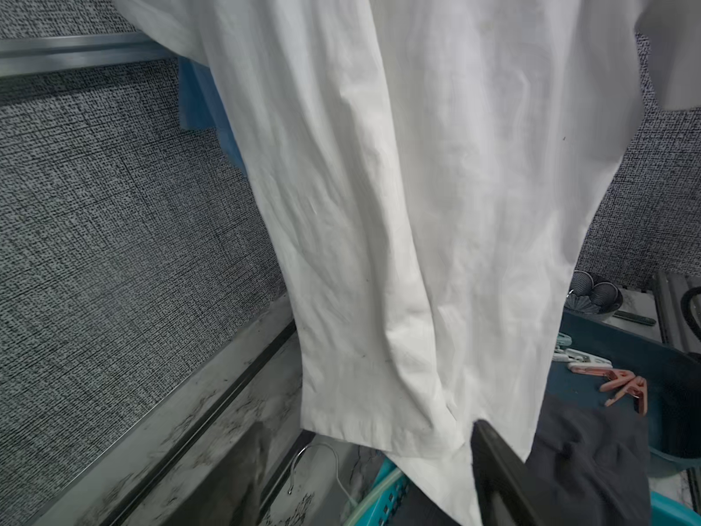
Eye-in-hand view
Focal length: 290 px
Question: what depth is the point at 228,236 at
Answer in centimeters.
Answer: 60.8

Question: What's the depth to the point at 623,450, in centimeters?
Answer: 24.1

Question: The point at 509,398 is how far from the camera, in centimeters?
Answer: 24.3

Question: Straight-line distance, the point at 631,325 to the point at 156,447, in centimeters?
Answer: 78.4

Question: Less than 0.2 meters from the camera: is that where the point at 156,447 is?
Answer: Nope.

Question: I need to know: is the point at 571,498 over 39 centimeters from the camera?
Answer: Nope.

